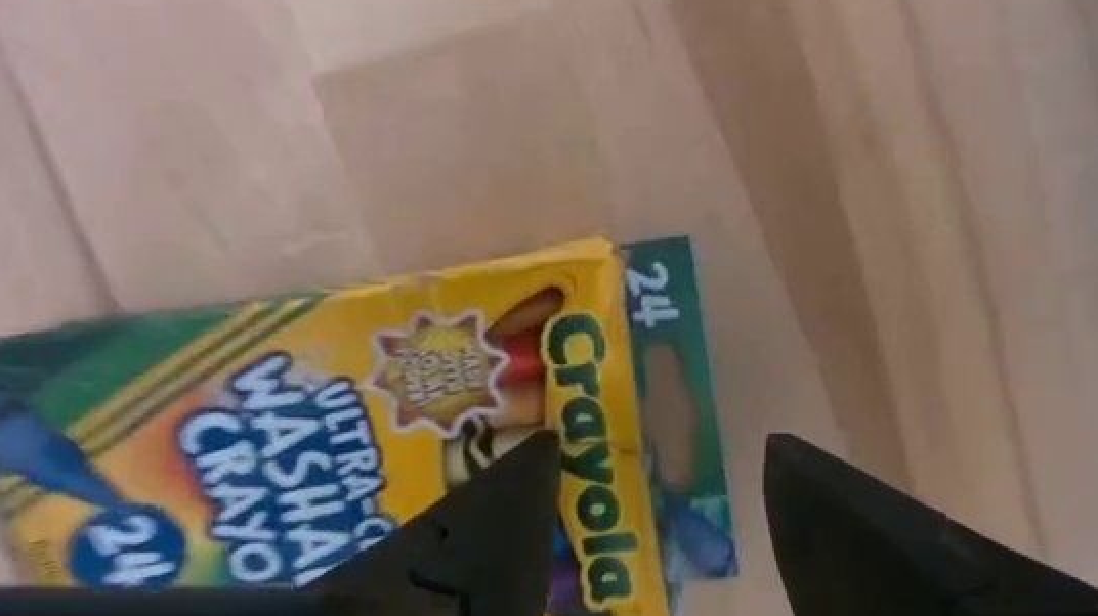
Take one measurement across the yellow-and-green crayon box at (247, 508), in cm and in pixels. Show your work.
Physical size ≈ 10.4 cm
Edge pixels: (11, 547), (639, 444)
Apparent size = sqrt((639 - 11)^2 + (547 - 444)^2) = 636 px
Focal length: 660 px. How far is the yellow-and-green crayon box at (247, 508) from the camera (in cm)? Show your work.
Distance from the camera = focal length * physical size / apparent size = 660 * 10.4 / 636 = 10.8 cm
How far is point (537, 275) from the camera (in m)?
0.104
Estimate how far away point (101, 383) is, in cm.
10.5
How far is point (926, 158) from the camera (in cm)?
13.7
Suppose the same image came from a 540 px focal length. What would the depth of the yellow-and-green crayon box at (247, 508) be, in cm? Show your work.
Distance from the camera = focal length * physical size / apparent size = 540 * 10.4 / 636 = 8.8 cm
